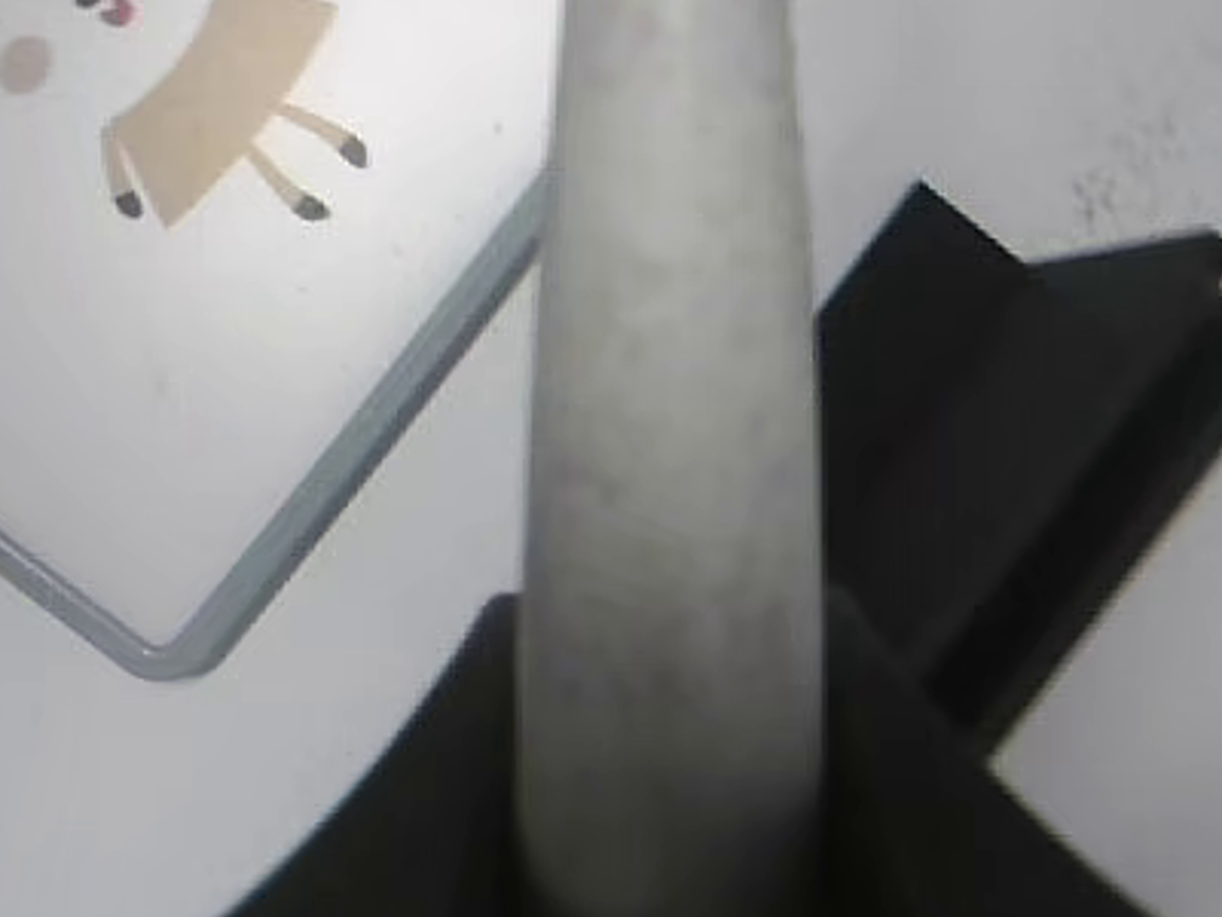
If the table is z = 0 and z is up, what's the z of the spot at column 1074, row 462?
About 11.8 cm.
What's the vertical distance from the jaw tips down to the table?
About 21.8 cm.
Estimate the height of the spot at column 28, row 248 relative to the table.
About 0.0 cm.
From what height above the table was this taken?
About 33.8 cm.
